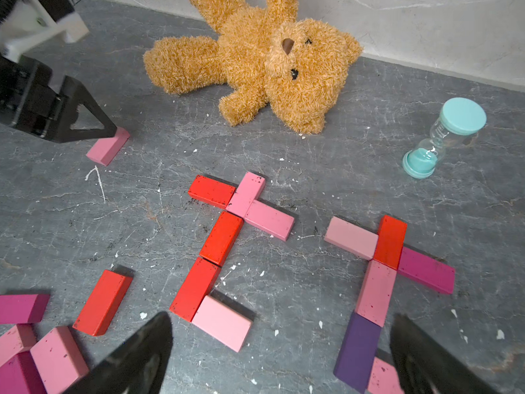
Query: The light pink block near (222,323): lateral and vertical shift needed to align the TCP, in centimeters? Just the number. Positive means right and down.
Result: [-6.8, 13.2]
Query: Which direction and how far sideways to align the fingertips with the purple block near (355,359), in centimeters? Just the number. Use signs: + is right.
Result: 7.2
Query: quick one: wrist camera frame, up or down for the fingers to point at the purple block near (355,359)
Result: down
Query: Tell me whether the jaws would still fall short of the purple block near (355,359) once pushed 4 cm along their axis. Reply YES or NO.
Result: YES.
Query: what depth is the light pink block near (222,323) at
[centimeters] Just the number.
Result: 23.9
